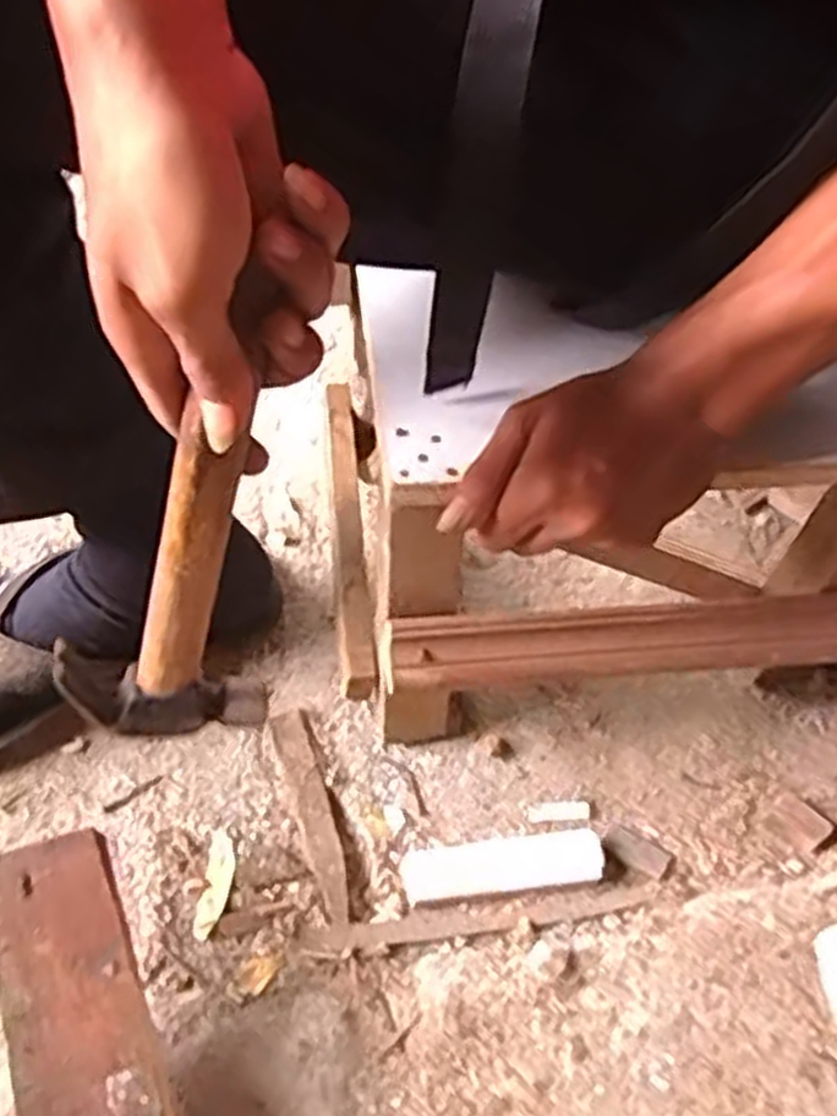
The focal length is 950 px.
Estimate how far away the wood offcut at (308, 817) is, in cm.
57.0
